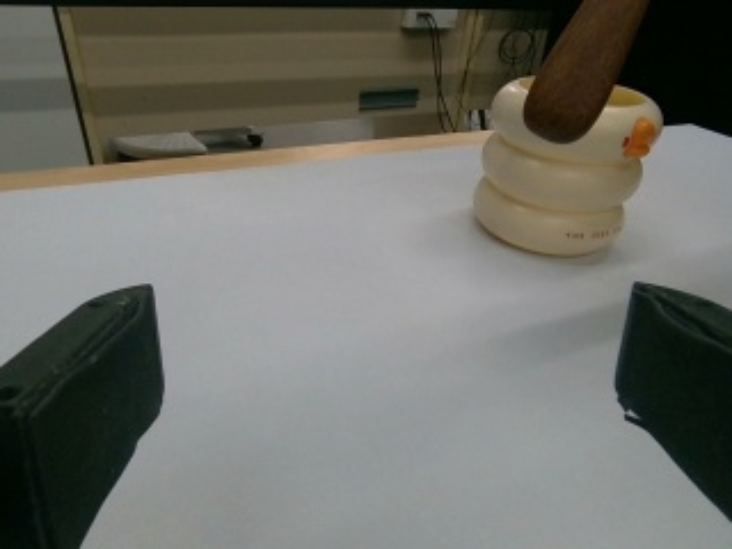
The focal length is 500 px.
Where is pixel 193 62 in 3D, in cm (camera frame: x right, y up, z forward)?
(-46.4, 56.8, 129.9)

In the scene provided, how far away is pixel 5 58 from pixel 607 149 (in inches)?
51.68

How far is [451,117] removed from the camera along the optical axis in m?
1.716

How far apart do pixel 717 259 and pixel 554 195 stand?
13.7 centimetres

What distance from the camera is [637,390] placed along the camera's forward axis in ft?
0.296

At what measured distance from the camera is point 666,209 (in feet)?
1.391

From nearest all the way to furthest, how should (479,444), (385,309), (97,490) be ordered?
(97,490) < (479,444) < (385,309)

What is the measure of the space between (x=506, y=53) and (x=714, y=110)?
779 millimetres

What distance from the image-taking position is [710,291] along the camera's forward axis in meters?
0.322

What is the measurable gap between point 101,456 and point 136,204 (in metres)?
0.333

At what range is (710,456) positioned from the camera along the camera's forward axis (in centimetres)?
7.7

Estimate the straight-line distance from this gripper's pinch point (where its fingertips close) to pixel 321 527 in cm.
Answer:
10.2

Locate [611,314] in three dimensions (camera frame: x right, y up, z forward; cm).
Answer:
(14.0, -2.3, 29.2)

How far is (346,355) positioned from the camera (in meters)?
0.246

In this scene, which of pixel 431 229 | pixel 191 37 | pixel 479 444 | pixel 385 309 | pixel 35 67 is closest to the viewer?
pixel 479 444

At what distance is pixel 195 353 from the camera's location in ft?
0.781

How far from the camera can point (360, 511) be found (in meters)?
0.179

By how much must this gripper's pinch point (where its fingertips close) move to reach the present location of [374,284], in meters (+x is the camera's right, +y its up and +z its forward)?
(0.002, 0.001, 0.186)

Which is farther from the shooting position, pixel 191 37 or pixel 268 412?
pixel 191 37

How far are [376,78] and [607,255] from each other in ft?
4.414

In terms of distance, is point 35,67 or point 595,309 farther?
point 35,67

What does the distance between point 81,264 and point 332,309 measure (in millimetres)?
158

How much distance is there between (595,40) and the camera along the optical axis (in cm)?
20.5

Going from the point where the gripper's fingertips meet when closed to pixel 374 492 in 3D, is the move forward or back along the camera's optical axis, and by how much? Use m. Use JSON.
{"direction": "forward", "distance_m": 0.072}

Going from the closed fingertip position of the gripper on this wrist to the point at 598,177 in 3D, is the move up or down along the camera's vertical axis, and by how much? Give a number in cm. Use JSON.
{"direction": "up", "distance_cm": 6.7}

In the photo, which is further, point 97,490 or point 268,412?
point 268,412

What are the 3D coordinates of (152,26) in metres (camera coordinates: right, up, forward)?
(-0.537, 0.623, 1.205)
